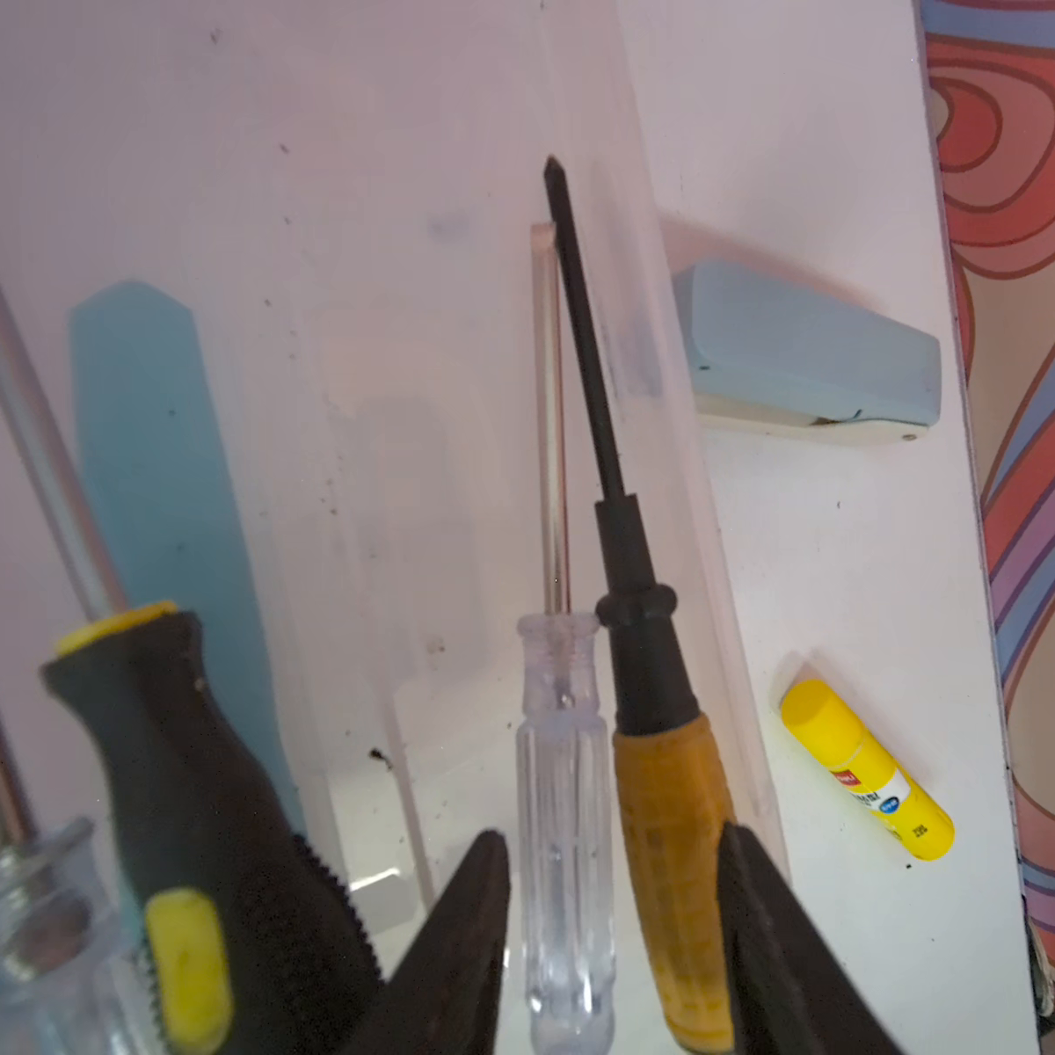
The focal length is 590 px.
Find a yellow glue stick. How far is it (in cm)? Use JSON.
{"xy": [823, 723], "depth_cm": 24.9}
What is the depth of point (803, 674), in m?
0.274
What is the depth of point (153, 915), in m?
0.077
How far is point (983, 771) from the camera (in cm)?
31.3
